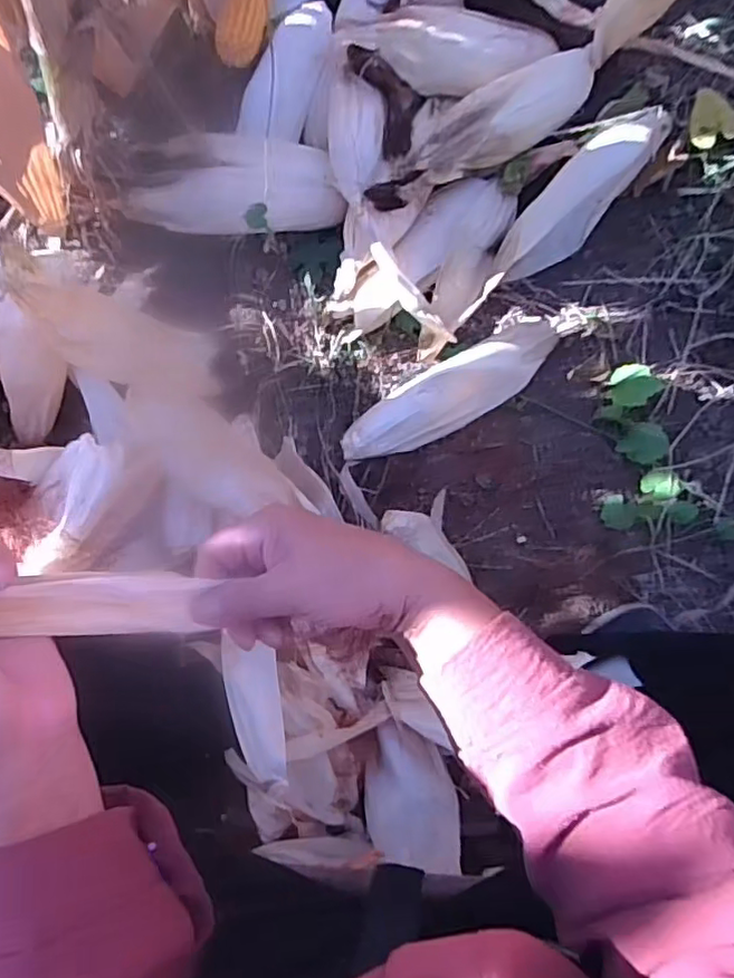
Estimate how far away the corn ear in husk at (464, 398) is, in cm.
68.2
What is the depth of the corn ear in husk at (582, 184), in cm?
65.3
